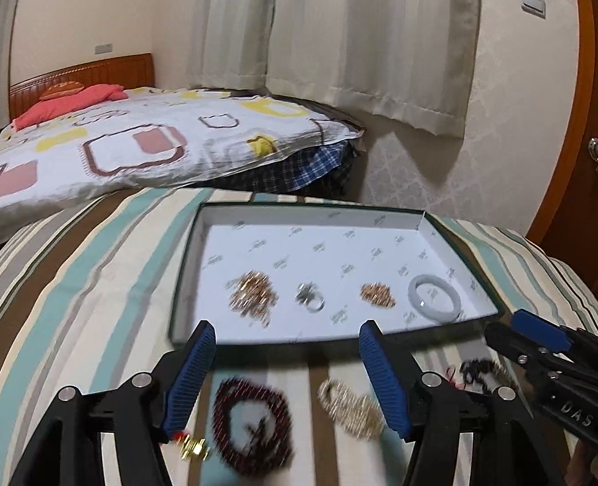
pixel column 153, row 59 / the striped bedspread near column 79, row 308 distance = 2.676 meters.
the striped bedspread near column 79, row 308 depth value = 0.201 meters.
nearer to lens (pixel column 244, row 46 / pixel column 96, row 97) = Pixel column 244, row 46.
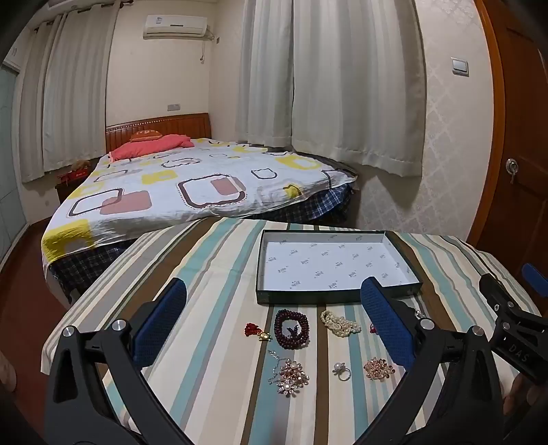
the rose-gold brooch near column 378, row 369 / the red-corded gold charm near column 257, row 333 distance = 0.191 meters.
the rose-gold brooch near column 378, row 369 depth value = 0.216 meters.
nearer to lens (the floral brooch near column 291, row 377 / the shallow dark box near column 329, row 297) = The floral brooch.
